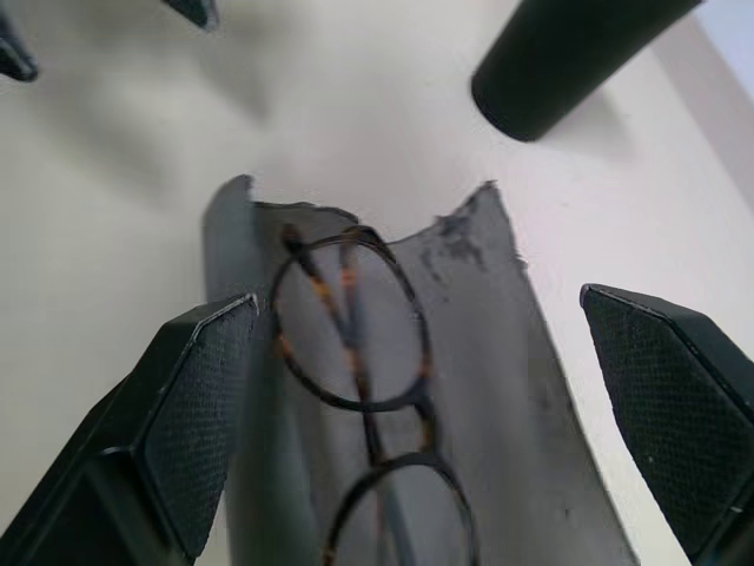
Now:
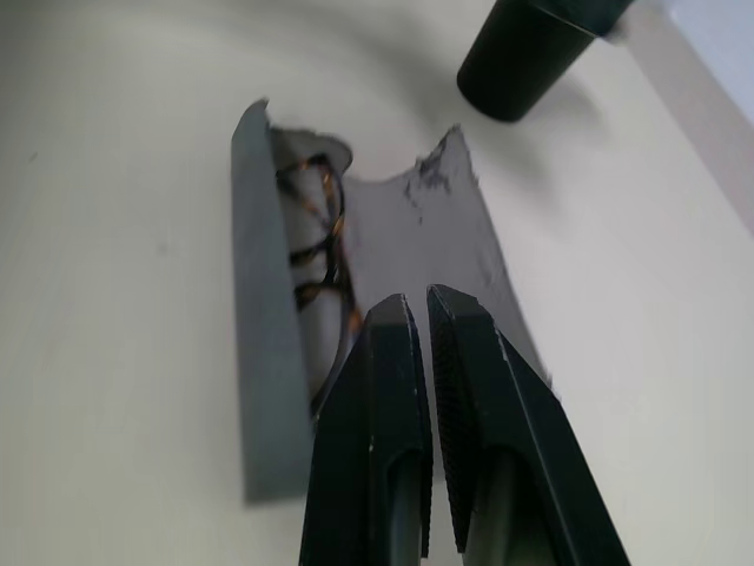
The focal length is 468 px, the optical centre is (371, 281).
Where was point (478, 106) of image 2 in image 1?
[495, 123]
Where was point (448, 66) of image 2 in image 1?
[459, 72]
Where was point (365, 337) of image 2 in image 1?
on the gripper
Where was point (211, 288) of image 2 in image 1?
hidden
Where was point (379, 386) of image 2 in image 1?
on the gripper
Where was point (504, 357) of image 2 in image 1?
on the gripper
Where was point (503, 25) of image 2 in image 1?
[534, 32]
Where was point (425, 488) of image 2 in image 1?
on the gripper
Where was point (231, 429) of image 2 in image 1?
out of view
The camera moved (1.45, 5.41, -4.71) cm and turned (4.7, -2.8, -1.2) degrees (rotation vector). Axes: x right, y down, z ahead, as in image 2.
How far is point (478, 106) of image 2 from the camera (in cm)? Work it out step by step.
Match in image 1: (495, 123)
Lens distortion: small
Corrected for the turn = (495, 123) rotated by (-4.7, 2.8, 1.2) degrees = (519, 166)
Parallax in y = 166 - 106 = 60 px
Pixels from centre = 166 - 281 = -115 px
Depth = (focal length * move down - pixels from centre * move ahead) / parallax = (468 * 5.41 - (-115) * (-4.71)) / 60 = (2531.88 - 541.65) / 60 = 1990.23 / 60 = 33.2 cm
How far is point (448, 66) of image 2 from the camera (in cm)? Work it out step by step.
Match in image 1: (459, 72)
Lens distortion: small
Corrected for the turn = (459, 72) rotated by (-4.7, 2.8, 1.2) degrees = (484, 117)
Parallax in y = 117 - 66 = 51 px
Pixels from centre = 117 - 281 = -164 px
Depth = (focal length * move down - pixels from centre * move ahead) / parallax = (468 * 5.41 - (-164) * (-4.71)) / 51 = (2531.88 - 772.44) / 51 = 1759.44 / 51 = 34.5 cm
